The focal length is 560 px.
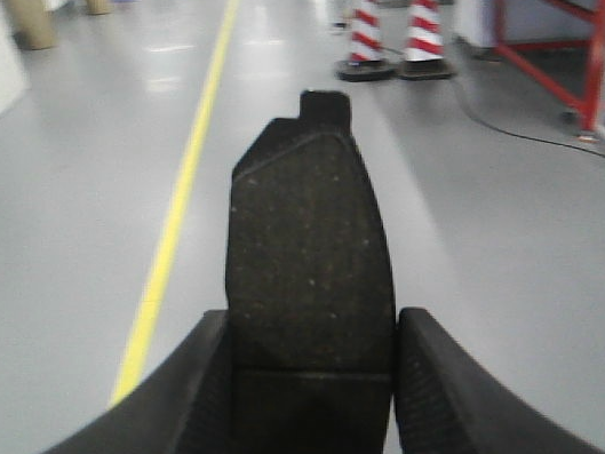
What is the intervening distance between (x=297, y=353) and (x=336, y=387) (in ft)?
0.04

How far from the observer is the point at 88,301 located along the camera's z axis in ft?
5.93

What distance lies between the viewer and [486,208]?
218.7 cm

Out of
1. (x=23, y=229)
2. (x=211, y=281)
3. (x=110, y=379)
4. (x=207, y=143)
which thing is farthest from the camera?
(x=207, y=143)

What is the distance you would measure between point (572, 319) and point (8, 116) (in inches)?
126.33

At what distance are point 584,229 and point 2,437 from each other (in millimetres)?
1901

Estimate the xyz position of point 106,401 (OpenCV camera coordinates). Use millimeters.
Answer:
(-487, 437, 1442)

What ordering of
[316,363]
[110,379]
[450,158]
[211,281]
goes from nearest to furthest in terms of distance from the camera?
[316,363] < [110,379] < [211,281] < [450,158]

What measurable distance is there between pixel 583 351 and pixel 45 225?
193.0 centimetres

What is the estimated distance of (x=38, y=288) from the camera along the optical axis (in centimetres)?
188.5

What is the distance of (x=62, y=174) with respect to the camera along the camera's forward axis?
264.1 cm

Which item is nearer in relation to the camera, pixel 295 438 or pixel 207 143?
pixel 295 438

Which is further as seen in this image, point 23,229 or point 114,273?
point 23,229

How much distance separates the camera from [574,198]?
2.21 meters

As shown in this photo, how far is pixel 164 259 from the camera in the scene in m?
1.99

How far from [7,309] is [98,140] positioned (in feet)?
4.50

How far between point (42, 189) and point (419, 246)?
1656 millimetres

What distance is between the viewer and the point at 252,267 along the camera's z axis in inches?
4.86

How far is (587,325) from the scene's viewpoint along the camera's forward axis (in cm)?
159.6

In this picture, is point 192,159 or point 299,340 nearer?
point 299,340

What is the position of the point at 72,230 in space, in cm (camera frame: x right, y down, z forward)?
(-88.2, 1.2, 219.8)

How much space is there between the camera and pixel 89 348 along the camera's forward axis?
5.316 ft

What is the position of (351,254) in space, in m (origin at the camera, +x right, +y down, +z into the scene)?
(0.011, 0.006, 0.123)
